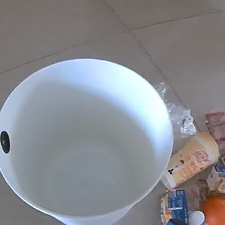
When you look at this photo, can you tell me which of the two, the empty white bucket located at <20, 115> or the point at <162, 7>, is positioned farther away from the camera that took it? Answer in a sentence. From the camera's viewpoint, the farther of the empty white bucket located at <20, 115> and the point at <162, 7> is the point at <162, 7>.
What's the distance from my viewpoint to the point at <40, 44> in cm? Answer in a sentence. In camera coordinates, the point at <40, 44> has a depth of 71.1 cm.
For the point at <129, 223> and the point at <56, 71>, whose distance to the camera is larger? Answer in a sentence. Of the point at <129, 223> and the point at <56, 71>, the one with the larger depth is the point at <129, 223>.
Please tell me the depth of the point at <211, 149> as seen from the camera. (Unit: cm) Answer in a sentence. From the lens, the point at <211, 149> is about 54.4 cm away.
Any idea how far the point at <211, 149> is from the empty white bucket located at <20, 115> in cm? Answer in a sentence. Measured in 3D, the distance from the point at <211, 149> to the empty white bucket located at <20, 115> is 38.5 cm.
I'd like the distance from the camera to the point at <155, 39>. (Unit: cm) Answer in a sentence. The photo places the point at <155, 39> at a depth of 76.4 cm.
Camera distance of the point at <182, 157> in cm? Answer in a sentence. The camera sees the point at <182, 157> at a depth of 54.2 cm.
